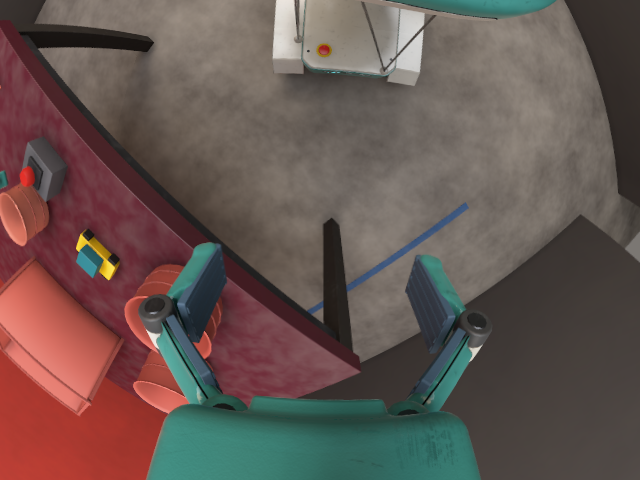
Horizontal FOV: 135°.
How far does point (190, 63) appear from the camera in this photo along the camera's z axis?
0.858 m

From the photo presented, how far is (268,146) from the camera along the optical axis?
1.056 metres

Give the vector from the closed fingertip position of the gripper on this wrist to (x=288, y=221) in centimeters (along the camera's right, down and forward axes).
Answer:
(-14.3, -9.9, 109.8)

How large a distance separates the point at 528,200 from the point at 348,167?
100.7cm

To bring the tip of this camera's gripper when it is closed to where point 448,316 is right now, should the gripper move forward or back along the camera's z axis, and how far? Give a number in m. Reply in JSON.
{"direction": "back", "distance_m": 0.042}

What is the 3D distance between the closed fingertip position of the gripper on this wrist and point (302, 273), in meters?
1.263

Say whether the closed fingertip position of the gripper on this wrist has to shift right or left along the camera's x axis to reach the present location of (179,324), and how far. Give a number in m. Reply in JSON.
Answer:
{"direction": "left", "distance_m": 0.047}

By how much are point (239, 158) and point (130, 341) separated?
818mm

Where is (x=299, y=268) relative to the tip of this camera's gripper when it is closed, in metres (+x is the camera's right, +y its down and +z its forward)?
(-0.103, 0.130, 1.233)

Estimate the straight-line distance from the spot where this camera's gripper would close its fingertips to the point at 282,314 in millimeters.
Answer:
412

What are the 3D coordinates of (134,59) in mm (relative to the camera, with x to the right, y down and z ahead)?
(-822, -800, 814)

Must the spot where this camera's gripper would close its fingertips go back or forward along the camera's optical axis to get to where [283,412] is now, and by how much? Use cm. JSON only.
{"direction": "back", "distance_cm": 8.4}

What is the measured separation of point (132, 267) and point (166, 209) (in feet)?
0.505

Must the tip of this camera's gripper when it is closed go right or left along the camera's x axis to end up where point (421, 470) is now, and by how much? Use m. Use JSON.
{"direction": "right", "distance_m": 0.021}

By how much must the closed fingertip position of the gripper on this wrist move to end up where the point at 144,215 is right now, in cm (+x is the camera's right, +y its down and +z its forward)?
(-29.7, -5.6, 25.8)

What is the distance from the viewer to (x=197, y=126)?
3.284 feet

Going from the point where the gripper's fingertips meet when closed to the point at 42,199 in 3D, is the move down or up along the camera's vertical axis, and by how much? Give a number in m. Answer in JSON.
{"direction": "up", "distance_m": 0.100}

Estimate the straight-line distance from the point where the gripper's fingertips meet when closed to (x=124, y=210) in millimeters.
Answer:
430

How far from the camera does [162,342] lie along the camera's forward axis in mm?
81

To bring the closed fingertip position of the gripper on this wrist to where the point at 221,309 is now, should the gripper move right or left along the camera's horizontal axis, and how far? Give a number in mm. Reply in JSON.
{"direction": "left", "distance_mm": 184}
